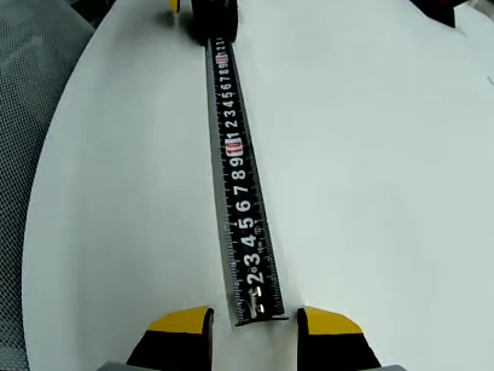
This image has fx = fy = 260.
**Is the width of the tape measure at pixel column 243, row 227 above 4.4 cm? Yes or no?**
no

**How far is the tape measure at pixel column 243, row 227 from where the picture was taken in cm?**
14.1 cm

